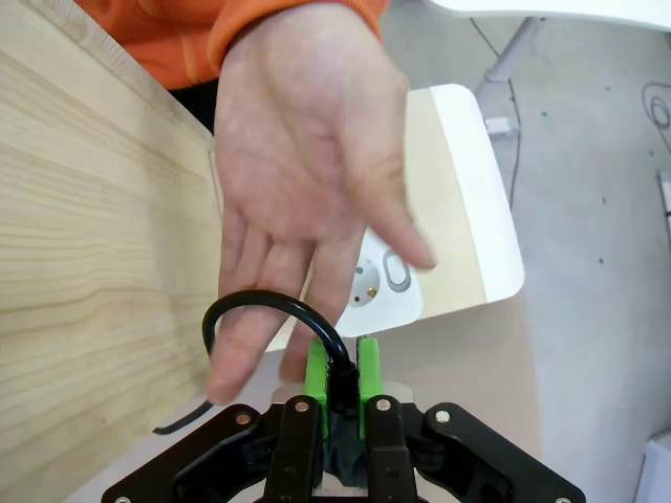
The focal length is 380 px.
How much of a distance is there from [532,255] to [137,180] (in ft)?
4.518

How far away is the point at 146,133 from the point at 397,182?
0.159m

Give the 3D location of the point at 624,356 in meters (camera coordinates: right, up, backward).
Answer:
(1.203, -0.406, -1.228)

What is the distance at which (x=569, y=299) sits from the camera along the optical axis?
125.9 centimetres

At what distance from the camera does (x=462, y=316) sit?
36.1 cm

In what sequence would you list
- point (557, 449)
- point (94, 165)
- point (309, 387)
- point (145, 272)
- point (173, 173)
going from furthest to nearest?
point (557, 449) → point (173, 173) → point (145, 272) → point (94, 165) → point (309, 387)

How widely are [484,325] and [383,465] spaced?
0.316 metres

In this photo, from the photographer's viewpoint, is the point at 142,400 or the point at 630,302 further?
the point at 630,302

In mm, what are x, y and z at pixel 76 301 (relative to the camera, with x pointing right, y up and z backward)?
(-96, -15, -117)

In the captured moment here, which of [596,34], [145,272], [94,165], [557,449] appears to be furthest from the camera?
[596,34]

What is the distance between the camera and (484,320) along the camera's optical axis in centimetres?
36.0

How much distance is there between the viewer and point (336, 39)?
0.129m

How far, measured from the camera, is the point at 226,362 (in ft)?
0.486

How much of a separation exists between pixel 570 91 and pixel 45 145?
70.03 inches

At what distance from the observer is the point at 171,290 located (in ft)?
0.662

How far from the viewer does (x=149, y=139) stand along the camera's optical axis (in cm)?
20.3

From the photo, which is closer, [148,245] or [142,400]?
[142,400]

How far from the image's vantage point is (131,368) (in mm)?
143

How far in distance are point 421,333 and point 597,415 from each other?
143.3 cm

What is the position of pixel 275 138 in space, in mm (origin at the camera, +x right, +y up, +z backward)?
(-25, 50, -152)

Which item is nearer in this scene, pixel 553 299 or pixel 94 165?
pixel 94 165

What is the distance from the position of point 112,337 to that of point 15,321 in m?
0.054

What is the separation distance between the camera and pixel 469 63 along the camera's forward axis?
1346 mm
